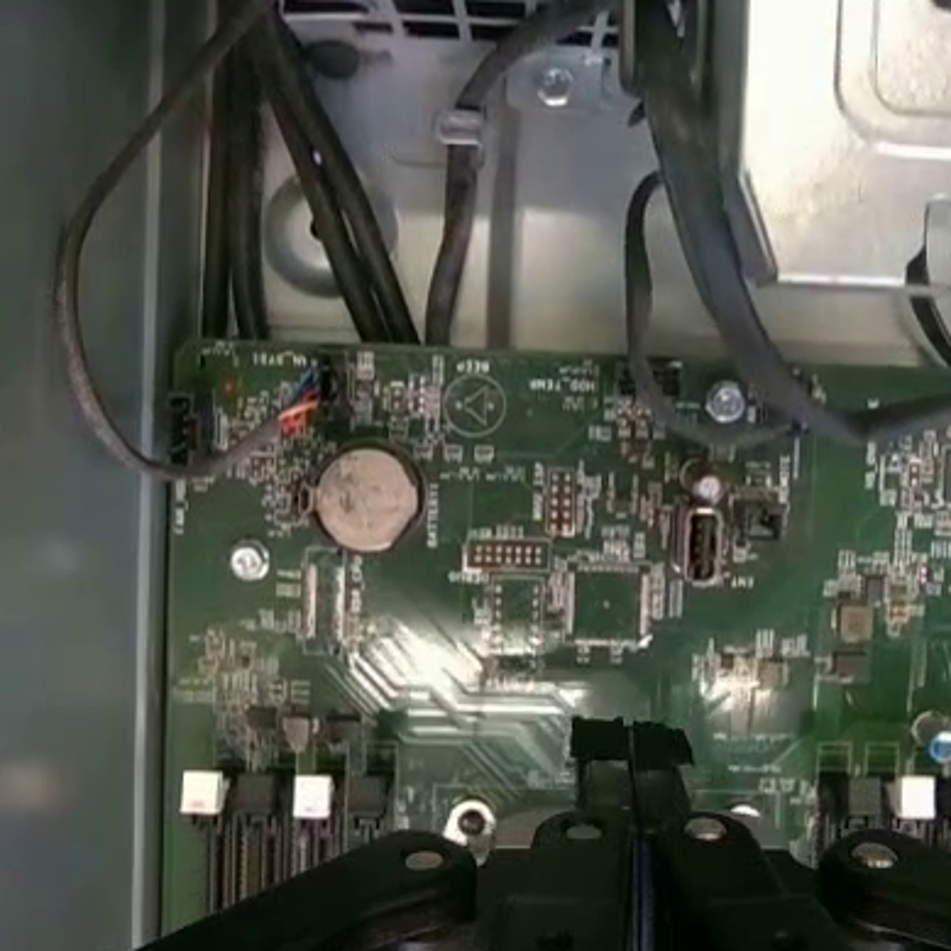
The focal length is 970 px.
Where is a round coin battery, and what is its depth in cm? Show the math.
Location: (360, 497)
Edges: (332, 539), (398, 457)
Span in the image = √((398 - 332)² + (539 - 457)²) = 105 px
Real span ≈ 2.1 cm
Depth = focal length · real span / span in the image = 970 · 2.1 / 105 = 19.4 cm
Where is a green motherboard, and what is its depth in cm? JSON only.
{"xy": [600, 602], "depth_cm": 19.9}
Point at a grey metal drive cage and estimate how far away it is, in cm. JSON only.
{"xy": [942, 37], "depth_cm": 11.4}
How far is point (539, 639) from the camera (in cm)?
19.8
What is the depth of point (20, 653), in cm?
14.3
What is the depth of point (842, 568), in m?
0.200
